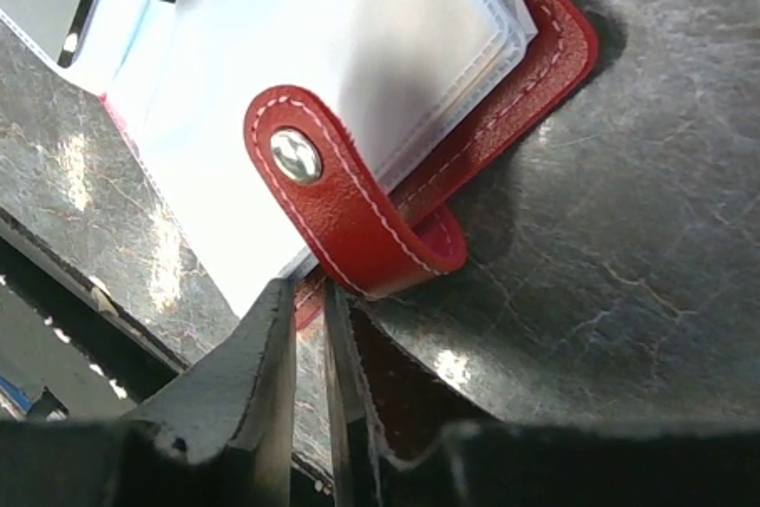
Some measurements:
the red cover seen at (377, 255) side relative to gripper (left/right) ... right
